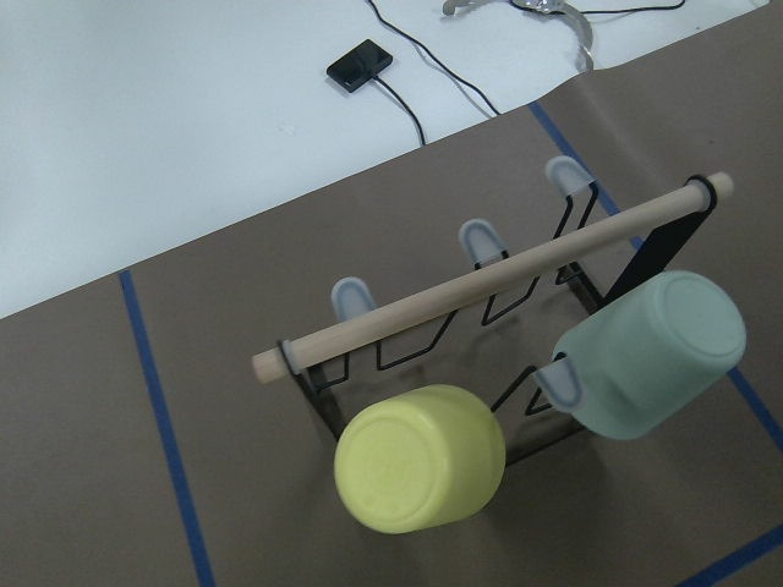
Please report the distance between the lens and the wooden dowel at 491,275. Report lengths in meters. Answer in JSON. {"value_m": 0.273}
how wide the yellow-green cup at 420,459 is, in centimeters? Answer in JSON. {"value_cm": 6.1}
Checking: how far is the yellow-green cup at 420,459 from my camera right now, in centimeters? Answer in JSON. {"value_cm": 25.4}
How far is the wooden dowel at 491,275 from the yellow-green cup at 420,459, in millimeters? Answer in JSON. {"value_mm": 92}
